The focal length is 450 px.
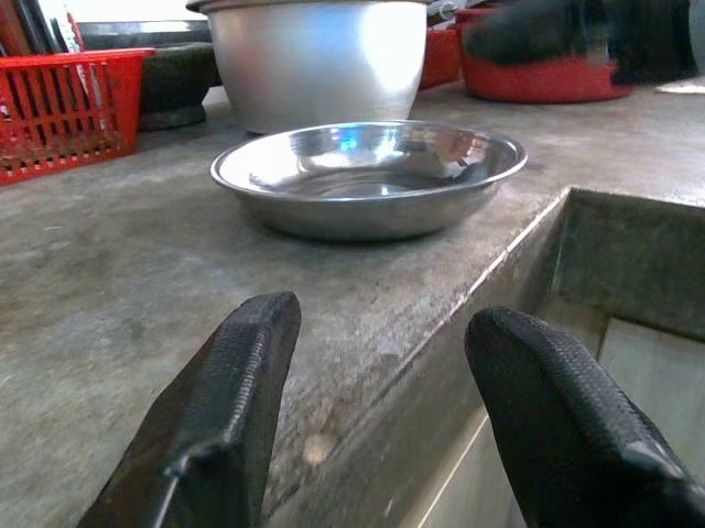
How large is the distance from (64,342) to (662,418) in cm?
37.2

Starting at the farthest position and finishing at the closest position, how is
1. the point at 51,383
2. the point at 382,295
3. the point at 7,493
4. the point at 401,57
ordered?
the point at 401,57, the point at 382,295, the point at 51,383, the point at 7,493

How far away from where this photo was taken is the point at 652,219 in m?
0.245

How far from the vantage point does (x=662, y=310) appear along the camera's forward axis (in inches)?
10.37

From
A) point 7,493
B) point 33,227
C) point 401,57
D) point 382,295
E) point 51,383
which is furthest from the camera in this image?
point 401,57

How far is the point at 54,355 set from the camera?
146 millimetres

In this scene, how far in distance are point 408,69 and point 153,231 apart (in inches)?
11.08

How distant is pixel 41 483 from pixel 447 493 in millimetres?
171

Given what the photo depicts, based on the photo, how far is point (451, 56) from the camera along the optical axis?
0.690 m

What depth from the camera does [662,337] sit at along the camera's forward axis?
277mm

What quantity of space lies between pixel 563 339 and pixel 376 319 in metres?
0.083

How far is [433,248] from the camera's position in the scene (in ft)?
0.669

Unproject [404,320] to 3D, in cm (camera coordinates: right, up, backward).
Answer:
(1.7, -2.0, -15.5)

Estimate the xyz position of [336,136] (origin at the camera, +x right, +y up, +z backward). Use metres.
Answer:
(-0.014, 0.085, -0.302)

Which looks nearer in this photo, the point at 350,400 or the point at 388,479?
the point at 350,400

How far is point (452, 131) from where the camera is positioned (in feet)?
0.911

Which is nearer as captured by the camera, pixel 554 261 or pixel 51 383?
pixel 51 383

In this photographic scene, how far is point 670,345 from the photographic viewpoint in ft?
0.916

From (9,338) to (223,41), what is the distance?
313 mm

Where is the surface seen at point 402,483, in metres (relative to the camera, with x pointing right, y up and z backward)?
(0.016, -0.079, -0.159)

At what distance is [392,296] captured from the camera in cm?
16.9

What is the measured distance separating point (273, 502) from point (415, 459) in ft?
0.259

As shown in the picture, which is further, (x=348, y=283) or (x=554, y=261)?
(x=554, y=261)
